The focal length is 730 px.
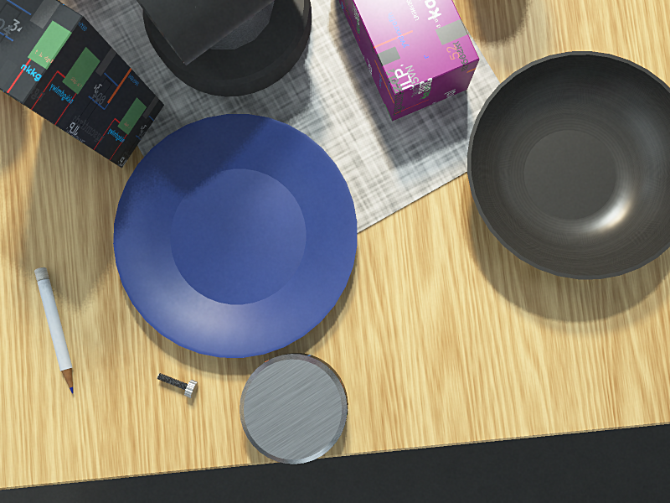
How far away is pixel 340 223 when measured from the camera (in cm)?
60.1

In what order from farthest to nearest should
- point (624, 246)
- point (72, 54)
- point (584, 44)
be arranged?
point (584, 44) → point (624, 246) → point (72, 54)

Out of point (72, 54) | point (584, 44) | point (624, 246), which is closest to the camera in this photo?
point (72, 54)

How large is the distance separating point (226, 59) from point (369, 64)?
119 mm

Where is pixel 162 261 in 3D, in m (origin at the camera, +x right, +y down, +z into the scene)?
(-0.144, 0.009, 0.613)

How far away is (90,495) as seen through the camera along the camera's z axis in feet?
4.988

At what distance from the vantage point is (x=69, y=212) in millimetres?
631

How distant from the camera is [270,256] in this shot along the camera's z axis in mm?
612

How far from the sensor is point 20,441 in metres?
0.612

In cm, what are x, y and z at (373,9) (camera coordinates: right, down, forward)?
(2.9, -18.5, 56.0)

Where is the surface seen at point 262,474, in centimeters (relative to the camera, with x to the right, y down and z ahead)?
(-15.0, 45.9, 150.8)

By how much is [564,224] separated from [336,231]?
18.8 centimetres

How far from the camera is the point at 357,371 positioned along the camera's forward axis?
1.984ft

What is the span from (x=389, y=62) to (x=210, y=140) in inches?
6.53

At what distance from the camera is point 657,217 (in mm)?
581

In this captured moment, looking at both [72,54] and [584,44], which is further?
[584,44]

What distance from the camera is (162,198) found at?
617 mm

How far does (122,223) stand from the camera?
0.607m

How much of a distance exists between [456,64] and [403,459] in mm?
1104

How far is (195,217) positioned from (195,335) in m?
0.100

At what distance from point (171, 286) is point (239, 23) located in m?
0.219

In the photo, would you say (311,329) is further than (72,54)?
Yes
